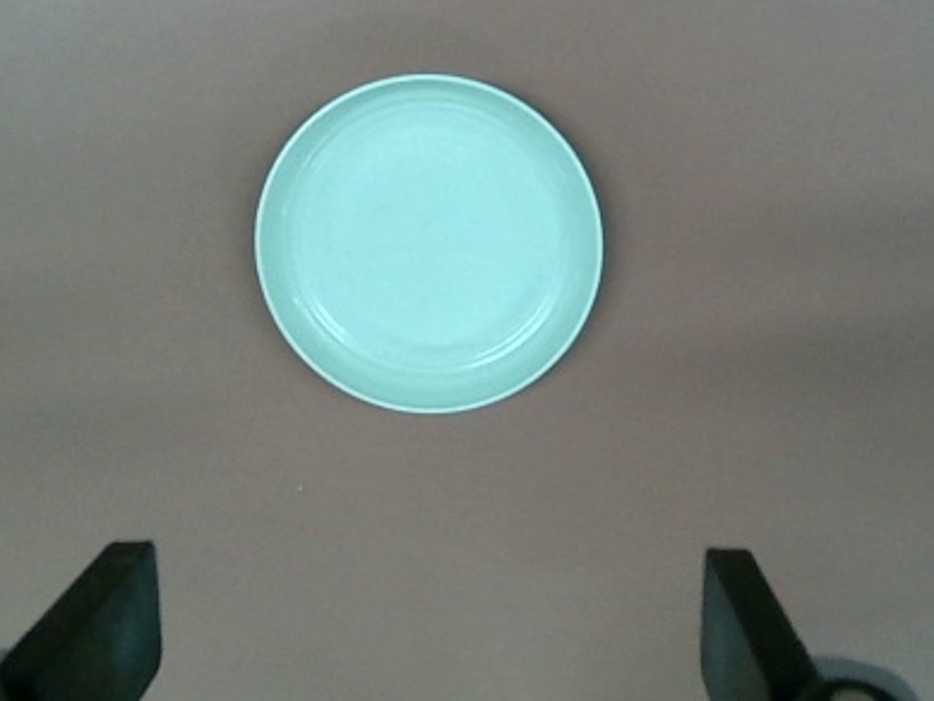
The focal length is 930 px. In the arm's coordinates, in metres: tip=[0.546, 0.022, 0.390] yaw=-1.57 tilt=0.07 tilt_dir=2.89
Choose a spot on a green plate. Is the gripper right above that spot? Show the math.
Green plate: pixel (428, 226)
Going straight down, the gripper lands at: (487, 213)
Error right in the picture ≈ -0.034 m
Error up in the picture ≈ -0.008 m
Picture right, in the arm's axes = (cos(yaw), sin(yaw)) = (cos(-1.57), sin(-1.57)) = (0.001, -1.000)
Picture up, in the arm's axes = (-sin(yaw), cos(yaw)) = (1.000, 0.001)
Move = error right × picture right + error up × picture up = -0.034 × (0.001, -1.000) + (-0.008) × (1.000, 0.001) = (-0.008, 0.034) m
New position = tip + move = (0.546, 0.022) + (-0.008, 0.034) = (0.538, 0.056) m
Length of the move = √((-0.008)² + 0.034²) = 0.035 m
Lined up (within 0.02 m)? 0.035 ≥ 0.02, so no
